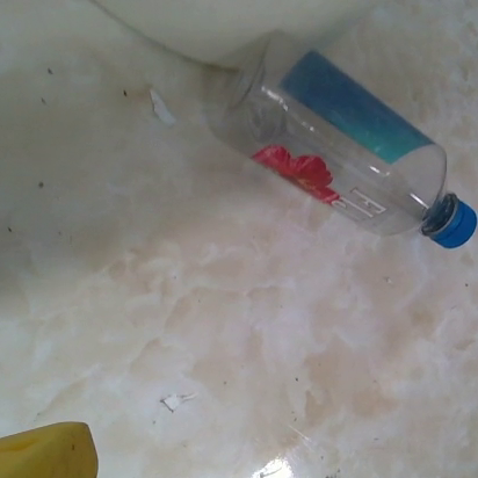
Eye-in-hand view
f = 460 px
<question>Estimate the distance from the fingertips to the blue cap.</question>
<answer>Approximately 21.9 centimeters.</answer>
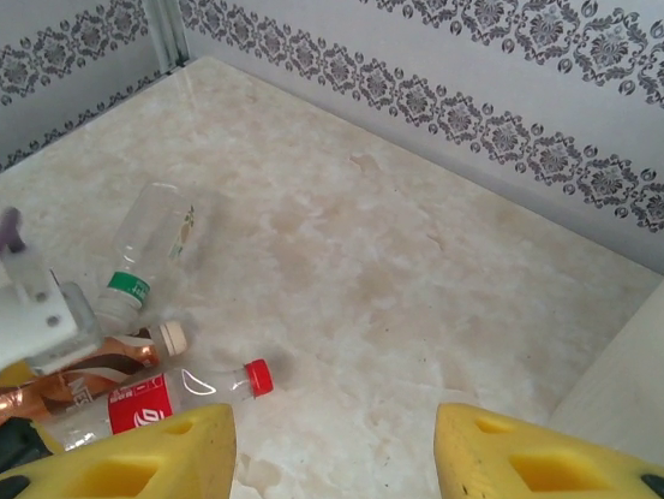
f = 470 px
<question>Estimate the distance from the fingertips to the bottle at (149, 239).</question>
<answer>Approximately 43.7 centimeters.</answer>
